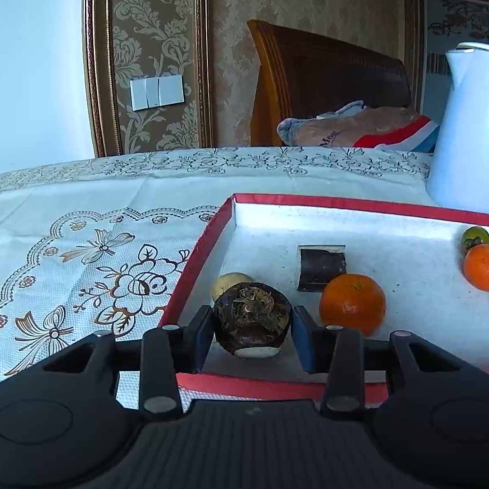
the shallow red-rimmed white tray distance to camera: 28 centimeters
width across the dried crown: 4 centimeters
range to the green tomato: 24 centimeters
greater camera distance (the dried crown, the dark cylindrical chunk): The dark cylindrical chunk
